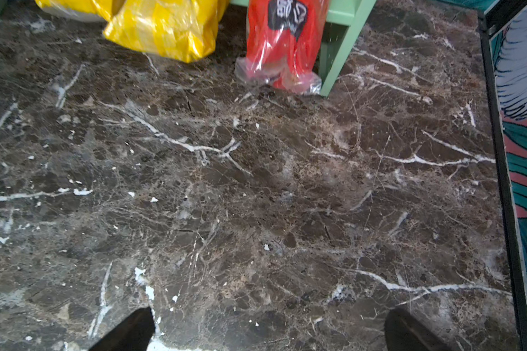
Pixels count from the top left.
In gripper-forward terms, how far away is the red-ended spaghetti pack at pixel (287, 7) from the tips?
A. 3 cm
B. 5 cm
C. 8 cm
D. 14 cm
D.
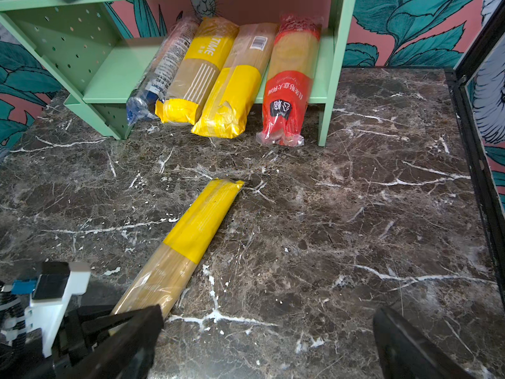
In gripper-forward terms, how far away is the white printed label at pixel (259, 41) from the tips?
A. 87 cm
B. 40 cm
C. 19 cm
B.
